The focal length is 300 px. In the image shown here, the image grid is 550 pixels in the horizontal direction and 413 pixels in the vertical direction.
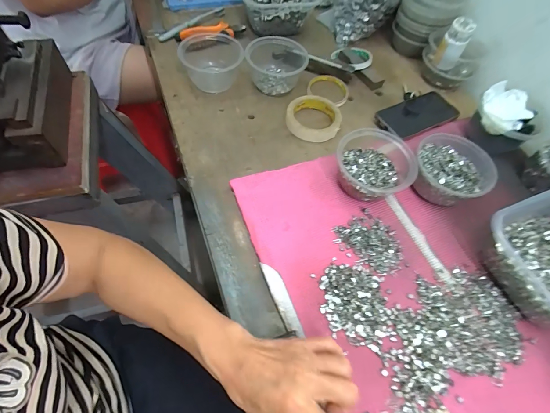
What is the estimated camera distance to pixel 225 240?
0.423 m

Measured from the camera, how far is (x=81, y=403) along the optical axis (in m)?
0.328

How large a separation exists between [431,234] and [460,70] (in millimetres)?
381

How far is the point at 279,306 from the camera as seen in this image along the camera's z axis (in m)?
0.375

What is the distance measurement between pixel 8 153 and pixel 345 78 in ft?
1.973

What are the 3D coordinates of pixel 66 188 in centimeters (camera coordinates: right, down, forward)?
(-33.8, -2.9, 48.2)

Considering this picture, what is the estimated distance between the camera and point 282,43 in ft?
1.925

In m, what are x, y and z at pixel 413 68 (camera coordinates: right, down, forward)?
(0.317, -0.315, 0.692)

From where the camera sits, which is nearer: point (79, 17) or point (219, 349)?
point (219, 349)

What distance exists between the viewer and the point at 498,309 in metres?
0.389

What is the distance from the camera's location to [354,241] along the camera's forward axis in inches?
16.72

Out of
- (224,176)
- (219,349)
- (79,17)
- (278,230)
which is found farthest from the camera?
(79,17)

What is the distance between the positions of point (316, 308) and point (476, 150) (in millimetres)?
357

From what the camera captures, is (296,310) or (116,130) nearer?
(296,310)

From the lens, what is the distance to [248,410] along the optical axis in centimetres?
27.6

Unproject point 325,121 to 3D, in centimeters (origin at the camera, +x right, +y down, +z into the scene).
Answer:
(9.6, -16.1, 57.5)

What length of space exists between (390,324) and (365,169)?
0.724 feet

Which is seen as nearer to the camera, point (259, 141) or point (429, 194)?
point (429, 194)

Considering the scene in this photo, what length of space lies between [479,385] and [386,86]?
0.539 m

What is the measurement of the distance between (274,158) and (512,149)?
0.418 metres

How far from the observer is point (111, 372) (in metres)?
0.402

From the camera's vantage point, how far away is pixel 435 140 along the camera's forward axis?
0.480 m

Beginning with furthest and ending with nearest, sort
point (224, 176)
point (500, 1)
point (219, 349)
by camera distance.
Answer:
point (500, 1) → point (224, 176) → point (219, 349)
